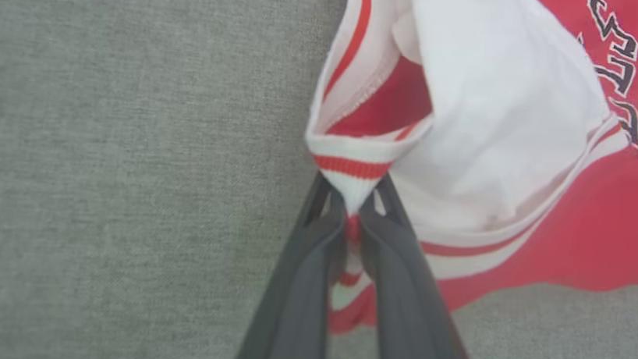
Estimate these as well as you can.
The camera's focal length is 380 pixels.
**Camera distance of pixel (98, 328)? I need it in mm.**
150 mm

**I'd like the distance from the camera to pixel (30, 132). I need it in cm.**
15.4 cm

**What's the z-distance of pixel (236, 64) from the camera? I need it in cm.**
17.1 cm

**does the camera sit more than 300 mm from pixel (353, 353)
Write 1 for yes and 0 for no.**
0

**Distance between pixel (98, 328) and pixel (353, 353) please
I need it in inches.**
3.7 in

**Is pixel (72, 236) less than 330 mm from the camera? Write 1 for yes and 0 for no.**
1

